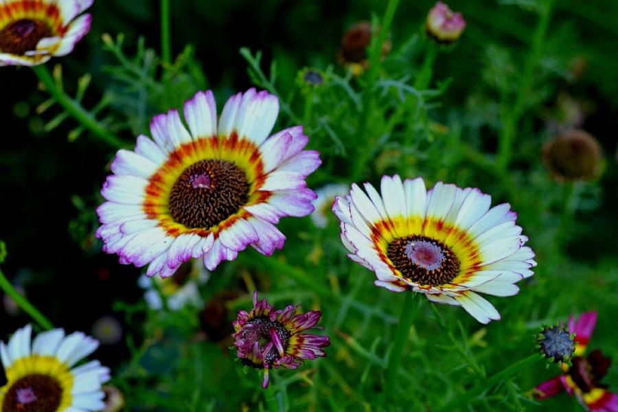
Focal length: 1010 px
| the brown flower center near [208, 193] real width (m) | 0.02 |
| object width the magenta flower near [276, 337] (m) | 0.02 |
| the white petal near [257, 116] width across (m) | 0.01 |
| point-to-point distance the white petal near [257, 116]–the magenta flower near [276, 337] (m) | 0.07 |
